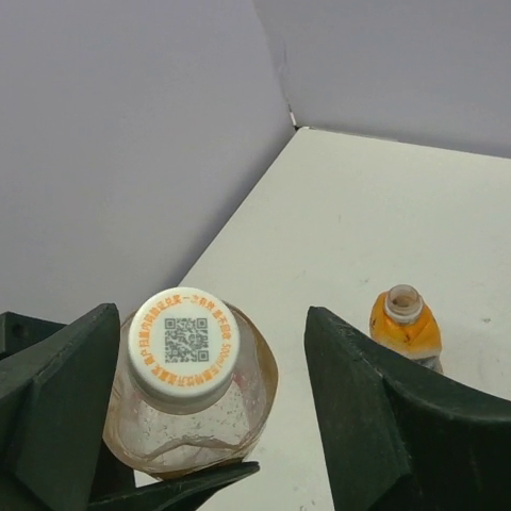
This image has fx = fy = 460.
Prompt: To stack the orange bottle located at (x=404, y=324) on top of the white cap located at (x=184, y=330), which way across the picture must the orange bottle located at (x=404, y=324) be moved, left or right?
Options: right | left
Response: left

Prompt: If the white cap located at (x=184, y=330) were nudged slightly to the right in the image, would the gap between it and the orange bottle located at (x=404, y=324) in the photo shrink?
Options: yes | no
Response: yes

